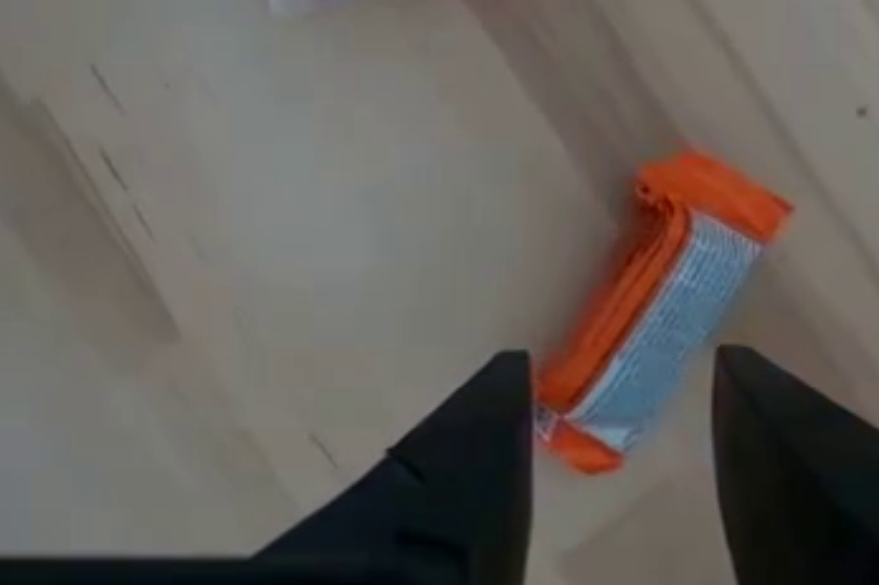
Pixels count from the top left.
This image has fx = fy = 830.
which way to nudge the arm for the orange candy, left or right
Right.
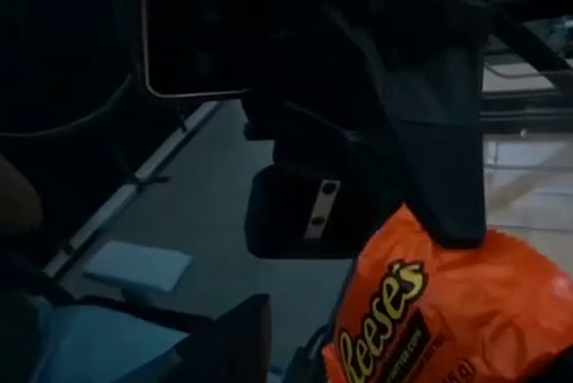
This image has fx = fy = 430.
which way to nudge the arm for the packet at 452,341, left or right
Right.
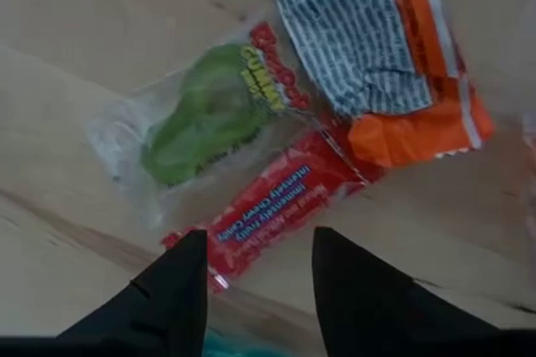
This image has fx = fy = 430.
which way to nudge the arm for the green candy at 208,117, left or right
Left.
